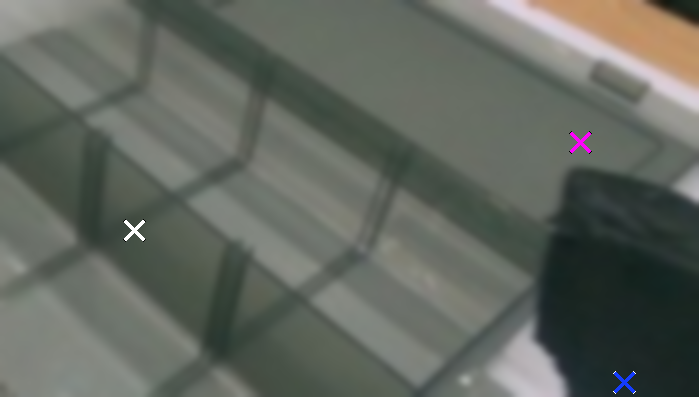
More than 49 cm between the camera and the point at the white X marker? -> No
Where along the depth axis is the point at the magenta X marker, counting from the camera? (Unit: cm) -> 32.9 cm
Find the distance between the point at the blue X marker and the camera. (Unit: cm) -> 8.8 cm
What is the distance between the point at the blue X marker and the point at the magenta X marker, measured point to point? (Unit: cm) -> 25.0 cm
